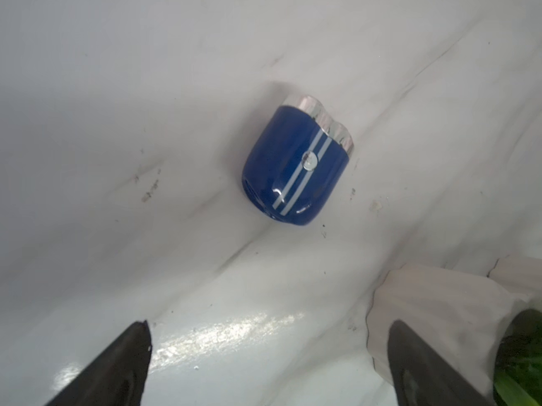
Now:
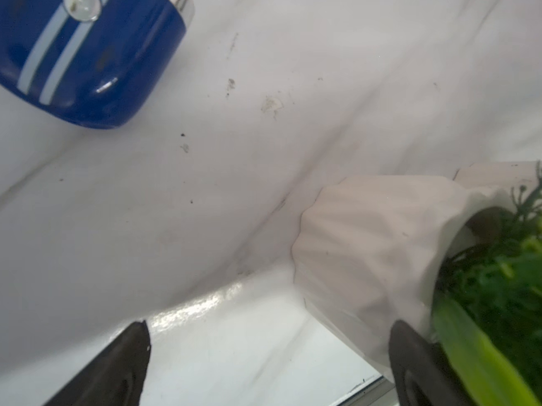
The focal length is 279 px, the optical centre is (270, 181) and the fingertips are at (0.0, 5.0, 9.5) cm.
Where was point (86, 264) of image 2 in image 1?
[262, 311]
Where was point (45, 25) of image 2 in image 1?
[292, 174]
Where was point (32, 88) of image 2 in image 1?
[279, 207]
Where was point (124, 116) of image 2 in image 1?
[308, 219]
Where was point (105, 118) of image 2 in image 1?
[302, 221]
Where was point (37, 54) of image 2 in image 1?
[286, 189]
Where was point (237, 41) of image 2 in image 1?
[358, 163]
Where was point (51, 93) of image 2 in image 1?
[288, 210]
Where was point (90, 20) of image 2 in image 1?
[311, 170]
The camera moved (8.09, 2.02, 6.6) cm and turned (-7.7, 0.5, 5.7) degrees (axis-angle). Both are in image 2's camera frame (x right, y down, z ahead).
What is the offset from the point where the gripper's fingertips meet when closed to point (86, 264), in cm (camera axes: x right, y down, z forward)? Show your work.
Same point in image 1: (262, 311)
Lens distortion: small
Corrected for the turn = (262, 311) rotated by (7.7, -0.5, -5.7) degrees = (271, 268)
Parallax in x = 271 - 86 = 185 px
Pixels from centre = 271 - 270 = 1 px
Depth = (focal length * move right - pixels from centre * move ahead) / parallax = (279 * 8.09 - 1 * 6.6) / 185 = (2257.11 - 6.6) / 185 = 2250.51 / 185 = 12.2 cm
Right of the camera: about -8.1 cm
Down from the camera: about 3.4 cm
Offset = (right, down, depth) - fingertips = (-8.1, 3.4, 12.2) - (0.0, 5.0, 9.5) = (-8.1, -1.6, 2.7) cm
Between the fingers? no
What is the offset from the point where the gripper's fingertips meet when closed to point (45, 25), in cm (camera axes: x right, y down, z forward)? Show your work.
Same point in image 1: (292, 174)
Lens distortion: small
Corrected for the turn = (292, 174) rotated by (7.7, -0.5, -5.7) degrees = (287, 134)
Parallax in x = 287 - 45 = 242 px
Pixels from centre = 287 - 270 = 17 px
Depth = (focal length * move right - pixels from centre * move ahead) / parallax = (279 * 8.09 - 17 * 6.6) / 242 = (2257.11 - 112.2) / 242 = 2144.91 / 242 = 8.9 cm
Right of the camera: about -7.2 cm
Down from the camera: about -4.7 cm
Offset = (right, down, depth) - fingertips = (-7.2, -4.7, 8.9) - (0.0, 5.0, 9.5) = (-7.2, -9.7, -0.6) cm
Between the fingers? no
